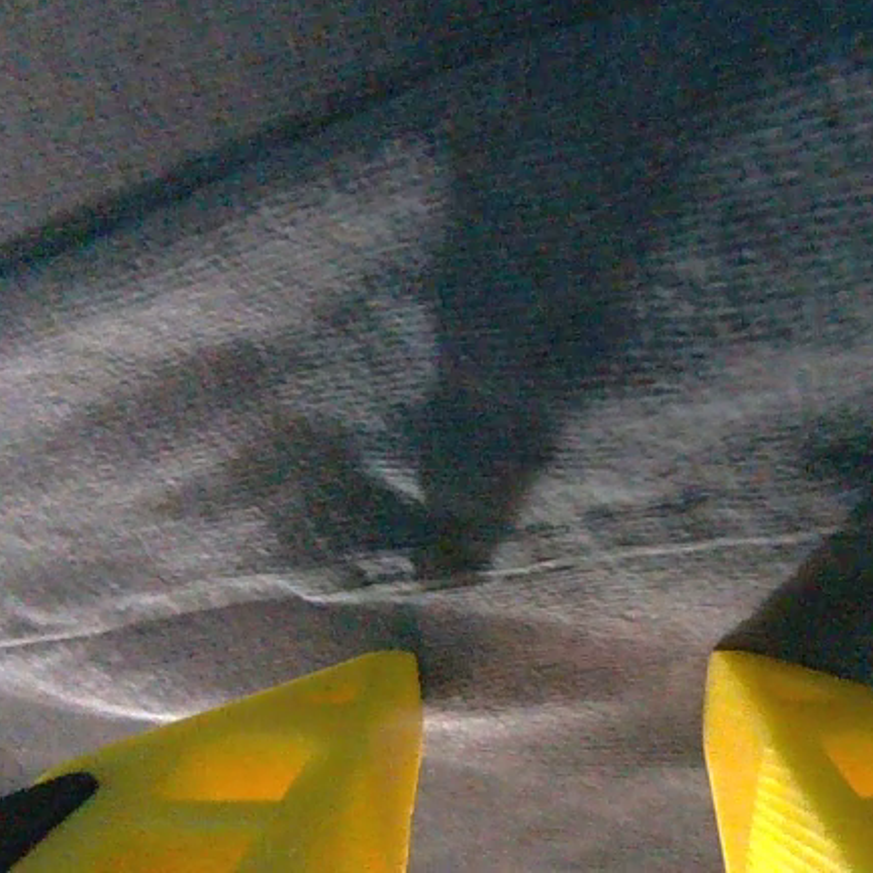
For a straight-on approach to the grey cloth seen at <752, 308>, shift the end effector 2 centimeters to the right and 5 centimeters up.
